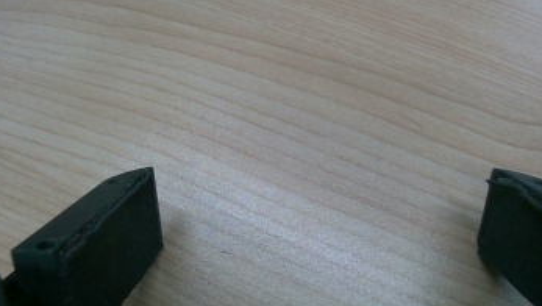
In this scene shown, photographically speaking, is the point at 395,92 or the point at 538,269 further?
the point at 395,92

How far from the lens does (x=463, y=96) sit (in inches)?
4.56

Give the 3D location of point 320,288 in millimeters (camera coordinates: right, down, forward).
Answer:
(13, 36, 90)

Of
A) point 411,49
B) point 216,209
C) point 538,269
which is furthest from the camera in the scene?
point 411,49

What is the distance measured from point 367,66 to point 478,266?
0.246 feet

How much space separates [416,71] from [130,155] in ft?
0.34

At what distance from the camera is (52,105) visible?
4.86 inches

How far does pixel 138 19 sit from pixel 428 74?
0.12m

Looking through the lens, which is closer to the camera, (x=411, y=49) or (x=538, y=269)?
(x=538, y=269)

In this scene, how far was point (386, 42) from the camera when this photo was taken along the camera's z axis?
12.9 centimetres

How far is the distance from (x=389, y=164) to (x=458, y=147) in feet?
0.08

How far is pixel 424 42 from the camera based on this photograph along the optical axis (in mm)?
128

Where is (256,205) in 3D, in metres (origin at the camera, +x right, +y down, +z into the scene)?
(-0.004, 0.016, 0.102)

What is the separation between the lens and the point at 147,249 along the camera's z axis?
0.08 metres

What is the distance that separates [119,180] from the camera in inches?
3.08

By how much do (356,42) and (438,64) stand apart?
0.102 ft

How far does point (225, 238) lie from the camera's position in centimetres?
9.8

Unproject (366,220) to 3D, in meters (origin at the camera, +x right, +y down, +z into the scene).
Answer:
(0.028, 0.020, 0.098)

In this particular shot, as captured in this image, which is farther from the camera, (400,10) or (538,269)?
(400,10)

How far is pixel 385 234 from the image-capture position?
0.10m

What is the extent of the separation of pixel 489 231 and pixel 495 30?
0.307 feet

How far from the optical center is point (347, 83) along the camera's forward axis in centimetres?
12.1

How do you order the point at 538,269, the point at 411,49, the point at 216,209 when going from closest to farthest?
the point at 538,269
the point at 216,209
the point at 411,49
